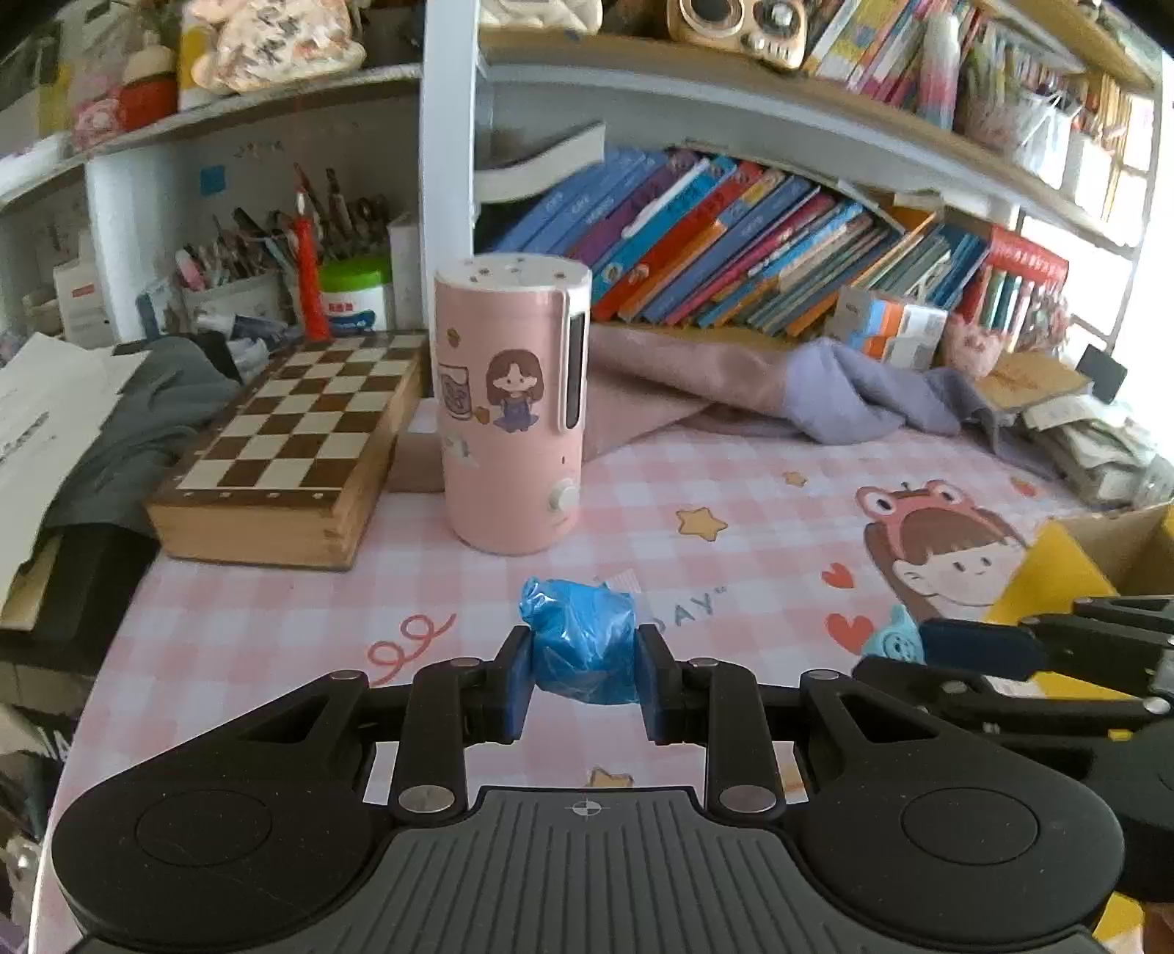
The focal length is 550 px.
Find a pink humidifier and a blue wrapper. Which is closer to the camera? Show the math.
Pink humidifier: pixel (511, 316), depth ≈ 24.2 cm
Blue wrapper: pixel (585, 627), depth ≈ 13.2 cm
Compare the depths: 13.2 < 24.2
Closer: blue wrapper
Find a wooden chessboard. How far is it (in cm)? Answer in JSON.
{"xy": [283, 478], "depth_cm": 29.7}
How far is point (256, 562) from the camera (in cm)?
29.8
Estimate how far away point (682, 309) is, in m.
0.553
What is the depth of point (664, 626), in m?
0.298
